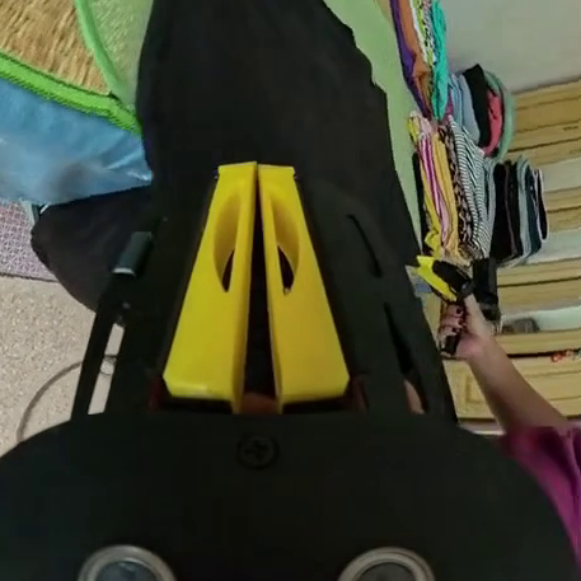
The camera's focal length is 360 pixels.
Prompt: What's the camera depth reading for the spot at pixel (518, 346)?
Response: Looks like 2792 mm.

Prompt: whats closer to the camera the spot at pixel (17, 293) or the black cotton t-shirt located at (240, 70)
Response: The black cotton t-shirt located at (240, 70), by the look of it.

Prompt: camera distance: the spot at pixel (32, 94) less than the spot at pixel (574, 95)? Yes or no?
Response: Yes

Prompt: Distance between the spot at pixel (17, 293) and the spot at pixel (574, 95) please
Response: 3913 mm or so.

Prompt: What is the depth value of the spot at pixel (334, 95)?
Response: 751 mm or so.

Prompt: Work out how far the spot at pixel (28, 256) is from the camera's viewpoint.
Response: 971 mm.

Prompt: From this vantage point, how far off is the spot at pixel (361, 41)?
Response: Close to 1040 mm.

